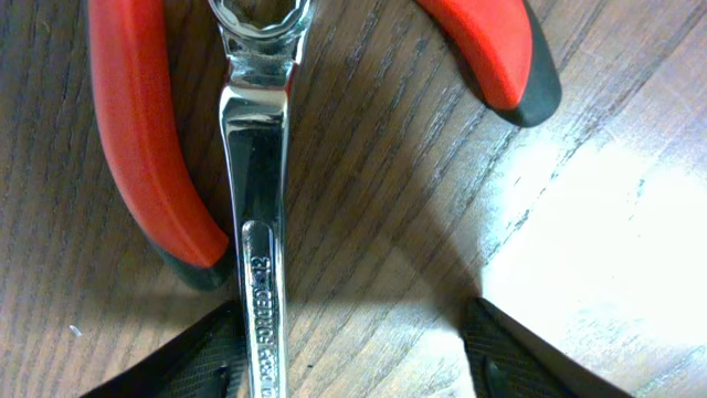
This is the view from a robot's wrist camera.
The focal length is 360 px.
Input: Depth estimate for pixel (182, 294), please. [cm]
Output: It's about 9.3 cm away.
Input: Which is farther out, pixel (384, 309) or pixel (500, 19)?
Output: Pixel (384, 309), by depth.
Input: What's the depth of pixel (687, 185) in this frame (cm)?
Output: 7.9 cm, roughly.
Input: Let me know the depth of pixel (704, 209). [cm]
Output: Estimated at 8.2 cm.
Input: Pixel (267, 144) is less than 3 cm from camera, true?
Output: No.
